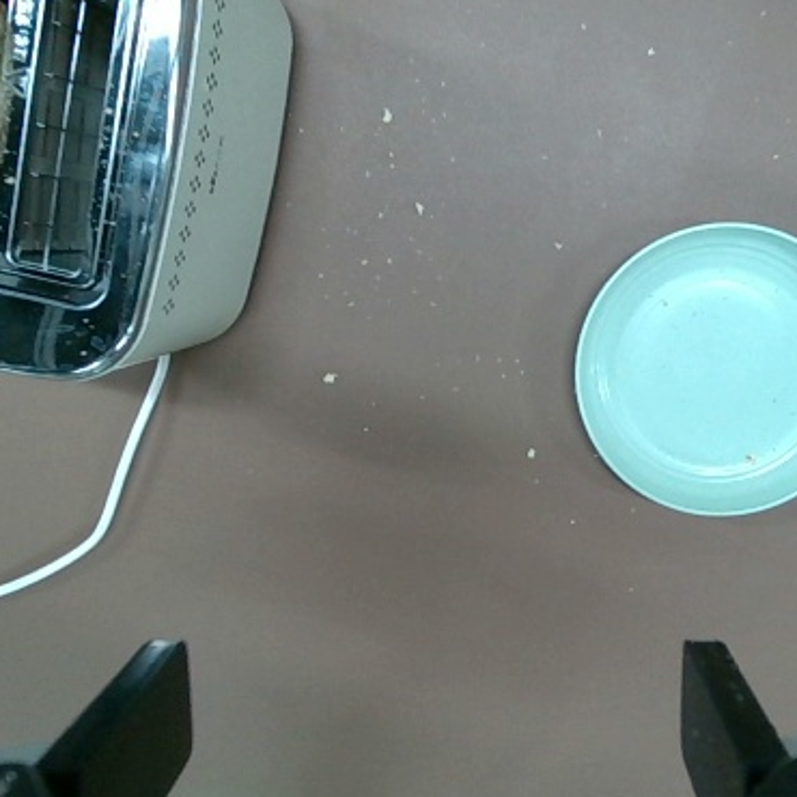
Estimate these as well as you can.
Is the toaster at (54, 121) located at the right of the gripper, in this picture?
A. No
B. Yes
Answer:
A
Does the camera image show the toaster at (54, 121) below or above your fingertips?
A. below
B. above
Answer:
B
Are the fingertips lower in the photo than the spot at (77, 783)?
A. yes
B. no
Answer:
B
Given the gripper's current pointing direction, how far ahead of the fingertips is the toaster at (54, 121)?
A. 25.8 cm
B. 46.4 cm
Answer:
A
